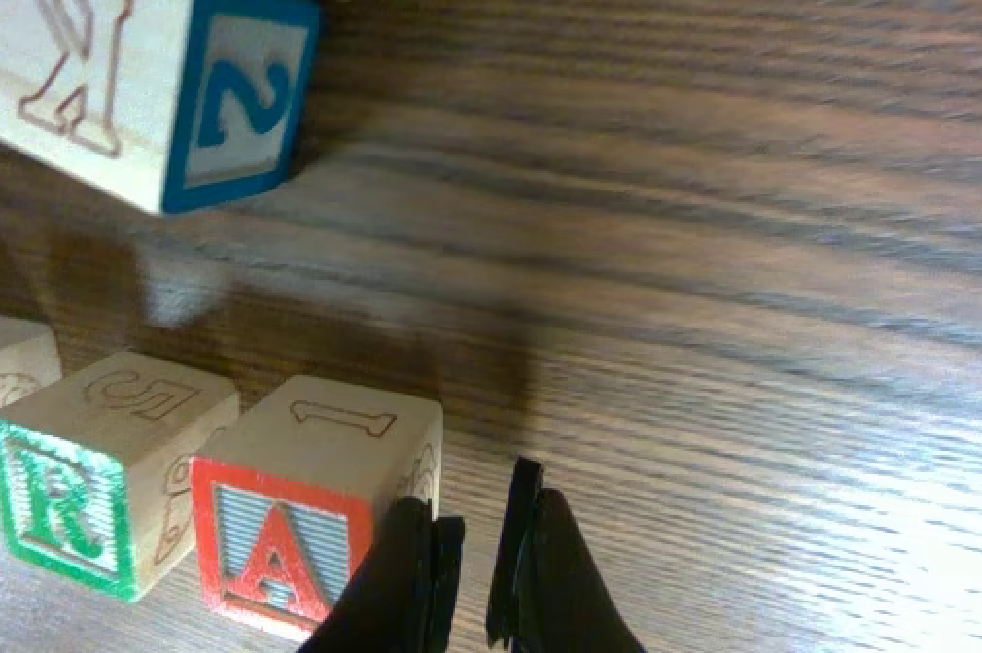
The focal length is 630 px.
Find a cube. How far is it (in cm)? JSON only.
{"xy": [96, 442], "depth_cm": 10.1}
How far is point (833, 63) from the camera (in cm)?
7.8
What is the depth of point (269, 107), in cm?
9.5
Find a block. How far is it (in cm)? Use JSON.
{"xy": [152, 53], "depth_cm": 7.5}
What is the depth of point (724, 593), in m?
0.10
